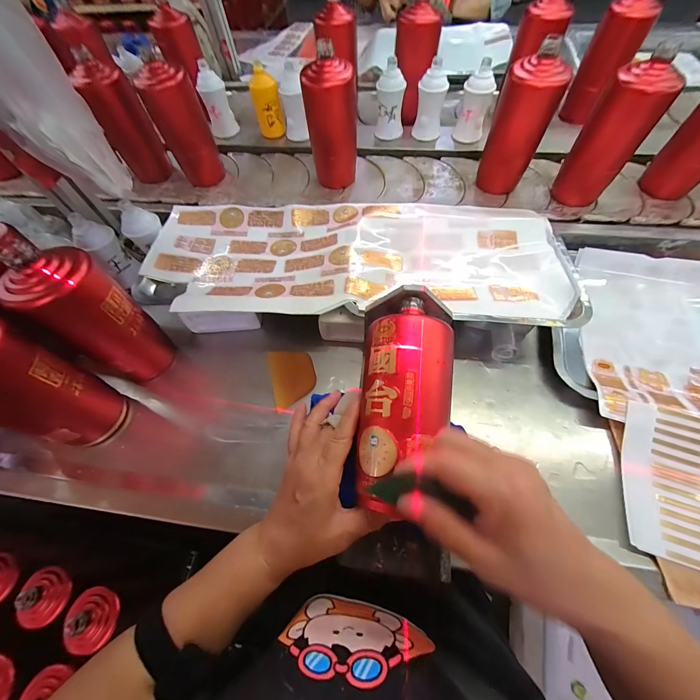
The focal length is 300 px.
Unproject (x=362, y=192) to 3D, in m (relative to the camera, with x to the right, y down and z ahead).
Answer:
(0.025, -0.302, 0.567)

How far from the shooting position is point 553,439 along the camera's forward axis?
13.62 inches

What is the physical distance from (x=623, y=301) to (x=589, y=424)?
218 mm

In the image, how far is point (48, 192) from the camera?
1.348 feet

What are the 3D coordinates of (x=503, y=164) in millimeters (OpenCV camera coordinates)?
(263, -318, 506)

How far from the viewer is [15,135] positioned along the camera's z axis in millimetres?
335

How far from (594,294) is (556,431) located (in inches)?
9.11

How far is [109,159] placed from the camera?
0.39 metres

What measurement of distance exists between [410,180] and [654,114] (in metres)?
0.34

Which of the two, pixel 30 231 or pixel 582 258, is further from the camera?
pixel 582 258

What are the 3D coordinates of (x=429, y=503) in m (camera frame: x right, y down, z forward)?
(0.051, 0.098, 0.187)

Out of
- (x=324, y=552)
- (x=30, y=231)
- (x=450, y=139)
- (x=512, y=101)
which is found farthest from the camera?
(x=450, y=139)

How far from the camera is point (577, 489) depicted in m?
0.32

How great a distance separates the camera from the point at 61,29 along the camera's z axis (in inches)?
22.90

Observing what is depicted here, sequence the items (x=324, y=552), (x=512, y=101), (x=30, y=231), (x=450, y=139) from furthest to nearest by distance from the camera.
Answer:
1. (x=450, y=139)
2. (x=512, y=101)
3. (x=30, y=231)
4. (x=324, y=552)

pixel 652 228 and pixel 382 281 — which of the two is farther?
pixel 652 228

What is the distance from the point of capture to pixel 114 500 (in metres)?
0.48

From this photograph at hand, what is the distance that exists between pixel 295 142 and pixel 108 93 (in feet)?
1.06

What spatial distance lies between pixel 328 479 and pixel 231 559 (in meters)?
0.10

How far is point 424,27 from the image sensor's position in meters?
0.54

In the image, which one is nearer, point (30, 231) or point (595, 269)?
point (30, 231)

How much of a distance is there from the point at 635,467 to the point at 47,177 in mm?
817

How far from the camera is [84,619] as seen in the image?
1.395ft
